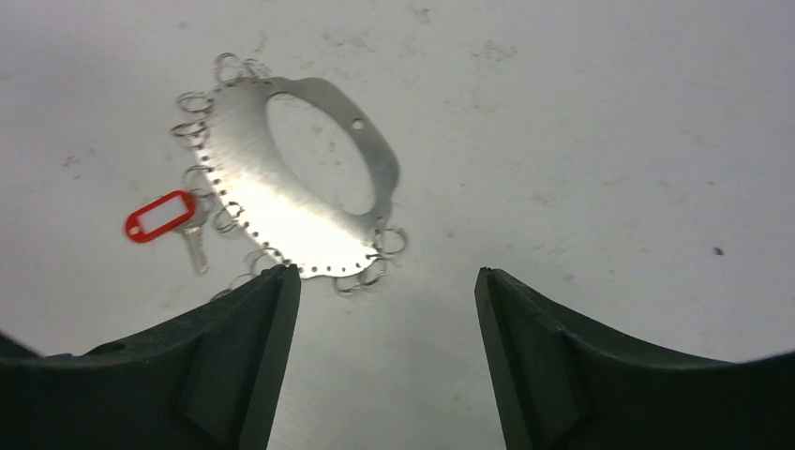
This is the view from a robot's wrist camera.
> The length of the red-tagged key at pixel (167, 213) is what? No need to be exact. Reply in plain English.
I make the red-tagged key at pixel (167, 213) about 2 inches.
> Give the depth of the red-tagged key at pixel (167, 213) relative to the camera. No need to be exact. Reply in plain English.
About 11 inches.
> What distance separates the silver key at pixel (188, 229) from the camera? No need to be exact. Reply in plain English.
11 inches or so.
